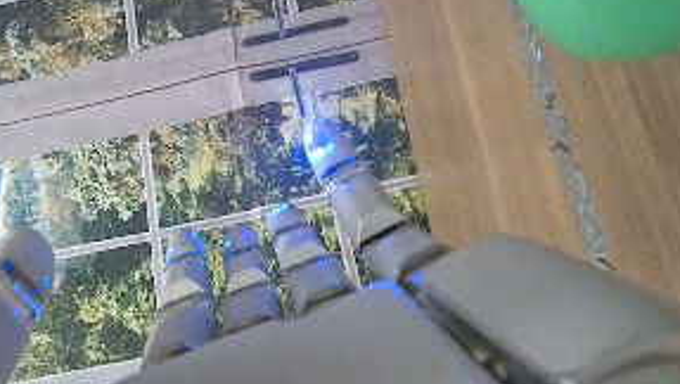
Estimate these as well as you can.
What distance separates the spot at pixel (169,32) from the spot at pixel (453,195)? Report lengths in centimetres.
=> 37 cm
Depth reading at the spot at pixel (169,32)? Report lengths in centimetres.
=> It's about 62 cm away.
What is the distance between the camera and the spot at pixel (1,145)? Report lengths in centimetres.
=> Approximately 55 cm.
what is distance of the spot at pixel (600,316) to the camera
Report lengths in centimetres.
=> 7 cm.
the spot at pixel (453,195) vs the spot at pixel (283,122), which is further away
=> That's the spot at pixel (283,122).
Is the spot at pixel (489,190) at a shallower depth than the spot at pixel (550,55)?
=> no
